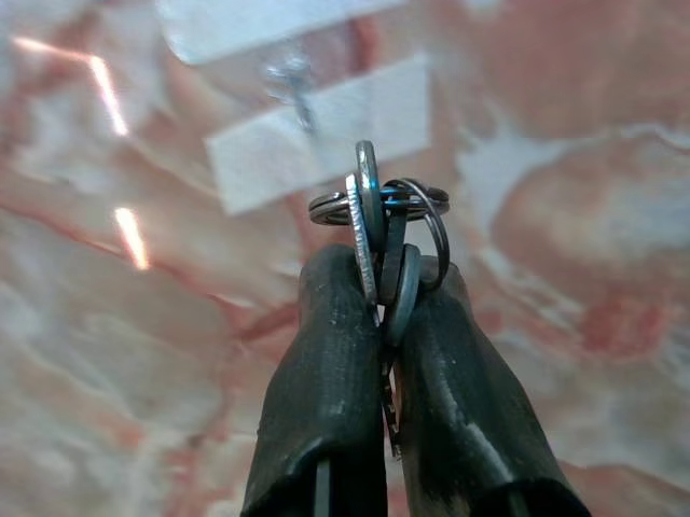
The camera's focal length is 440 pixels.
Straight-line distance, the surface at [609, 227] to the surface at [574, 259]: 1.9 cm.
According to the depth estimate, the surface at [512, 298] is 19.8 cm from the camera.
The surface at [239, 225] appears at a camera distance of 19.8 cm.
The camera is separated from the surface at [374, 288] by 7.6 cm.
